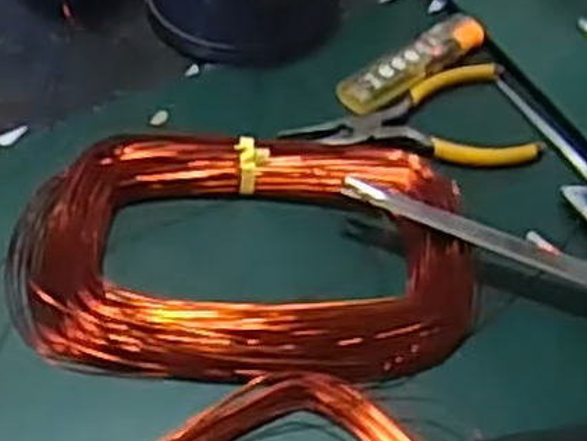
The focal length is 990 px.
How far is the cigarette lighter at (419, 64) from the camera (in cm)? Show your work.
Opposite edges: (343, 106), (478, 21)
Real size parallel to the image plane ≈ 8.0 cm
Apparent size = √((478 - 343)² + (106 - 21)²) = 160 px
Depth = focal length · real size / apparent size = 990 · 8.0 / 160 = 49.5 cm
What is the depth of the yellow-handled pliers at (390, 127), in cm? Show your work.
Opposite edges: (281, 132), (542, 151)
Real size parallel to the image plane ≈ 12.7 cm
Apparent size = √((542 - 281)² + (151 - 132)²) = 262 px
Depth = focal length · real size / apparent size = 990 · 12.7 / 262 = 48.0 cm
